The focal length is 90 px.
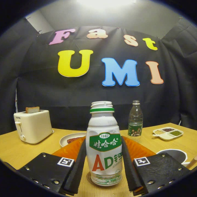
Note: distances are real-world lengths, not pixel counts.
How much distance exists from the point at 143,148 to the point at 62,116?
684 millimetres

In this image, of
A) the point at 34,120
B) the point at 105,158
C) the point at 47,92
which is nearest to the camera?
the point at 105,158

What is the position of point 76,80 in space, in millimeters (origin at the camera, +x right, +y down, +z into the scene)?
(-175, -162, 693)

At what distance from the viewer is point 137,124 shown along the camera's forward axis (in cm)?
30.0

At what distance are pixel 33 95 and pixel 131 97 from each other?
34.17 inches

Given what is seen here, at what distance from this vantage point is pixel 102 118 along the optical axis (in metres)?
0.12

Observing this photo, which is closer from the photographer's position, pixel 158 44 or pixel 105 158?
pixel 105 158

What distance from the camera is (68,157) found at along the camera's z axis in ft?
0.24

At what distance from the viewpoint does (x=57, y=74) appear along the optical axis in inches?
26.93

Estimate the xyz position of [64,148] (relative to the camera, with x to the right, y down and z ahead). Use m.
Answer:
(-0.047, 0.074, 0.094)

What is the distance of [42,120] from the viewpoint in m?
0.41

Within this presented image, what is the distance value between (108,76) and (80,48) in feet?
1.38

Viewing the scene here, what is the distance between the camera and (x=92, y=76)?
0.70 m

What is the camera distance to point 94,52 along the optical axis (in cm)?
71.4

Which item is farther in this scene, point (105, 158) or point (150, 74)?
point (150, 74)

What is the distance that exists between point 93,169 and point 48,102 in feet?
2.33

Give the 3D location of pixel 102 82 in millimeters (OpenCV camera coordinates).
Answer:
(28, -143, 702)

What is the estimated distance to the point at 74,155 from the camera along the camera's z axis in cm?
8.0

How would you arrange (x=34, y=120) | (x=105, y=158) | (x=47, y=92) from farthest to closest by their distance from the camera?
(x=47, y=92)
(x=34, y=120)
(x=105, y=158)

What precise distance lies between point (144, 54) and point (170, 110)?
719 mm

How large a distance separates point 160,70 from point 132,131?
81.8 cm

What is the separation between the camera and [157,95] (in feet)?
2.32

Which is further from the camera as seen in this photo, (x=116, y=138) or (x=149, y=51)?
(x=149, y=51)
